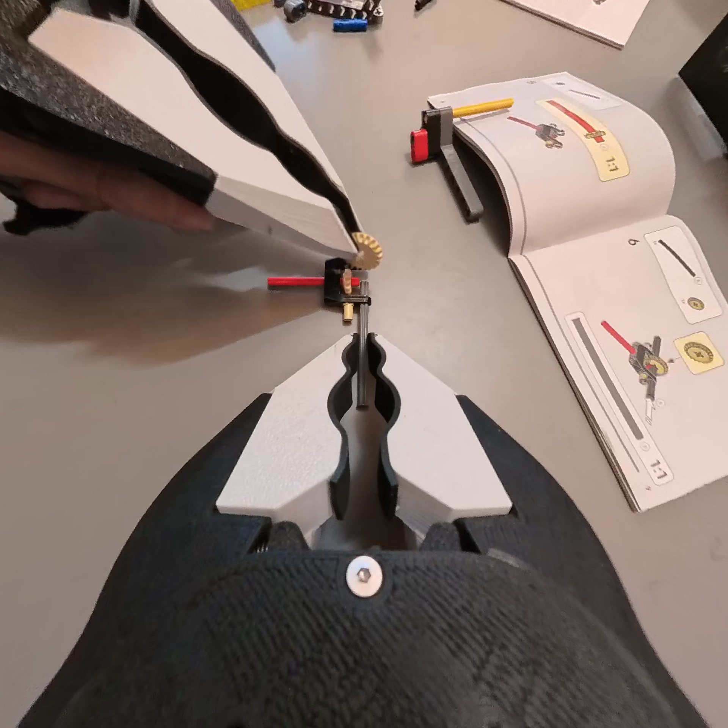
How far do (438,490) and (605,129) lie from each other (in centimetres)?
22.3

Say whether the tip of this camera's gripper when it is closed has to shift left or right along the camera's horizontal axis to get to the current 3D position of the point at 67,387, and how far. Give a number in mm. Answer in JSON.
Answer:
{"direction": "left", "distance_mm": 139}

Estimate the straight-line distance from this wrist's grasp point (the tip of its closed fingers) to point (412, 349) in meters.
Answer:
0.03

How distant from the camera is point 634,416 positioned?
0.15 metres

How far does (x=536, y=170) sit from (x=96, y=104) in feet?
0.60

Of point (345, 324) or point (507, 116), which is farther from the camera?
point (507, 116)

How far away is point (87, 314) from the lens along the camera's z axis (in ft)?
0.50

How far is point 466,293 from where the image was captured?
0.17 m

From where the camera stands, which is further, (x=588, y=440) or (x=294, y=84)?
(x=294, y=84)

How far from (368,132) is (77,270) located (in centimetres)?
18.4

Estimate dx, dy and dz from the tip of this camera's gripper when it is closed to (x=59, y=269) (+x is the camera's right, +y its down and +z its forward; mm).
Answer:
(-159, -35, 7)

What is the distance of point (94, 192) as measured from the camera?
0.10 m

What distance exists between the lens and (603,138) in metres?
0.17

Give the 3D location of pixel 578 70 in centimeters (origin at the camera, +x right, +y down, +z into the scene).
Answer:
(15.0, -20.6, 21.4)

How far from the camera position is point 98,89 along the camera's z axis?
0.238 ft

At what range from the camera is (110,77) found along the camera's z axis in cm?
7.5

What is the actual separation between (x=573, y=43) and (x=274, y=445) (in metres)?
0.34

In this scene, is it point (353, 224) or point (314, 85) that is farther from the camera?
point (314, 85)

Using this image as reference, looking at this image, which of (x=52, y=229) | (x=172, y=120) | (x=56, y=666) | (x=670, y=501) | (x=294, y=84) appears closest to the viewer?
(x=172, y=120)

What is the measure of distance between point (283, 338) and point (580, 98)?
0.766ft

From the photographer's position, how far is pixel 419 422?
85mm

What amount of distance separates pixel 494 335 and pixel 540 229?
2.56 inches

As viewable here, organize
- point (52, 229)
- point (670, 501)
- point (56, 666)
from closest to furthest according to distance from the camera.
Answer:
point (56, 666) → point (670, 501) → point (52, 229)

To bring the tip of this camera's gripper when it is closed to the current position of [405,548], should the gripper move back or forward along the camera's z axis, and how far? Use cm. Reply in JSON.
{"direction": "back", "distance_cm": 2.2}

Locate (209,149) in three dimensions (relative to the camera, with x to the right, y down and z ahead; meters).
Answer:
(-0.045, -0.062, 0.088)

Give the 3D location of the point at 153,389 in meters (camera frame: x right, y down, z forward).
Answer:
(-0.100, 0.012, 0.145)

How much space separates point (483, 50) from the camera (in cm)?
21.6
